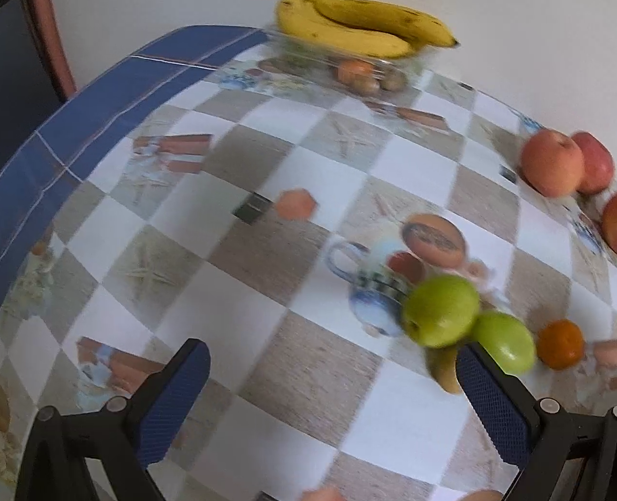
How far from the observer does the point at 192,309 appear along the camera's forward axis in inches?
7.03

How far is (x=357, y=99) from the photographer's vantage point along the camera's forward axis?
0.932 feet

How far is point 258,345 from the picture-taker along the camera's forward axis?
0.169m

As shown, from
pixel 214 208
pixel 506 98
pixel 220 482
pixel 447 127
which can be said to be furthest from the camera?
pixel 506 98

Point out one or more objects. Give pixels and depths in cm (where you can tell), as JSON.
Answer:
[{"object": "clear plastic container", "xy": [350, 59]}, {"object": "orange", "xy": [561, 343], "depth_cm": 13.6}]

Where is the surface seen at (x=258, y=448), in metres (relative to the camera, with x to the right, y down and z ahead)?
(-0.030, 0.111, 0.138)

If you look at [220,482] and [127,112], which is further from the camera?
[127,112]

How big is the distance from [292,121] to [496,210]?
0.200 meters

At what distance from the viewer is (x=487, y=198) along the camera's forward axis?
21.8 cm

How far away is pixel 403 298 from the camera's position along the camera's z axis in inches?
7.19

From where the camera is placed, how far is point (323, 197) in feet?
0.718

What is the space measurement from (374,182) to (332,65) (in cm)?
16.6

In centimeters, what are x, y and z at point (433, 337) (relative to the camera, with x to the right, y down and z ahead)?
(6.5, 4.6, 14.2)

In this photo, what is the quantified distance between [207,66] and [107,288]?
12.60 inches

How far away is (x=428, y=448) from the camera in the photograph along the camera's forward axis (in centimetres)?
13.6

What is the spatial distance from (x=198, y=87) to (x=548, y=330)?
42.3cm

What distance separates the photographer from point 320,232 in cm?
20.5

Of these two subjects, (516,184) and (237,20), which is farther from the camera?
(237,20)
